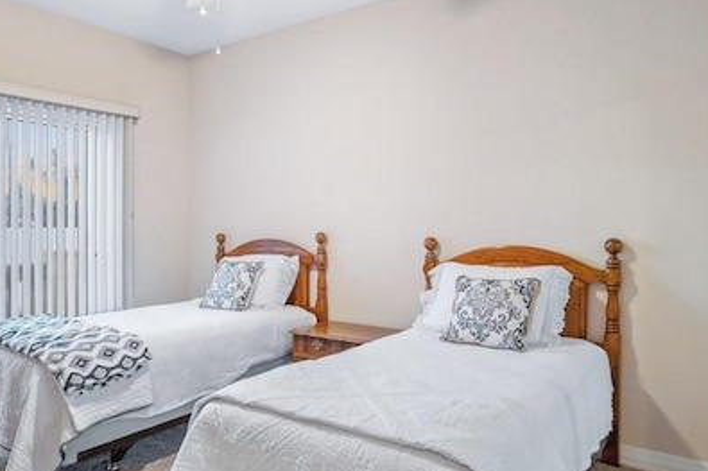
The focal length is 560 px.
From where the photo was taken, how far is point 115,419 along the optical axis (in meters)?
2.58

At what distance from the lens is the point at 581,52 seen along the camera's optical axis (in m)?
3.11

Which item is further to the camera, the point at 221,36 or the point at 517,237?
the point at 221,36

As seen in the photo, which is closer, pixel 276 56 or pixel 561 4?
pixel 561 4

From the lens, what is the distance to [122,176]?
416 cm

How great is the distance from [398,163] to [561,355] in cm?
160

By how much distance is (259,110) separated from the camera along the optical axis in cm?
433

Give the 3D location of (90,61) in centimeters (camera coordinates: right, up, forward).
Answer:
(-193, 127, 393)

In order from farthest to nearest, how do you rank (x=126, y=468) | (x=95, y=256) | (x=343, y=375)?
1. (x=95, y=256)
2. (x=126, y=468)
3. (x=343, y=375)

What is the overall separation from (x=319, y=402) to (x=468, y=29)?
250cm

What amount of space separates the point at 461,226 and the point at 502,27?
1162mm

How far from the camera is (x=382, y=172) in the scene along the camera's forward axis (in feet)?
12.3

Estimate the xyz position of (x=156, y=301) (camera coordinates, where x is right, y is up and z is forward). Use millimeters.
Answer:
(-1626, -544, 4466)

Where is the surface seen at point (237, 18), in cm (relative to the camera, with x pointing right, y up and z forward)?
(-84, 155, 394)

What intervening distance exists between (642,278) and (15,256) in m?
3.66

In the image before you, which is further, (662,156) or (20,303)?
(20,303)

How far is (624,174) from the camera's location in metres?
2.99

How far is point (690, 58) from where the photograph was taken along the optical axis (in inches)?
112

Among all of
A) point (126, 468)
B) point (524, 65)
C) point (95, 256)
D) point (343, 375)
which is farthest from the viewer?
point (95, 256)

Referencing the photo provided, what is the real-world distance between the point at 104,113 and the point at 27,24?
76cm

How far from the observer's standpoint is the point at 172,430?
3273 mm

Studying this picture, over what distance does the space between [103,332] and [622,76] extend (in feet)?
9.57

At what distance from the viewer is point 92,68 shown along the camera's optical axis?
12.9 ft
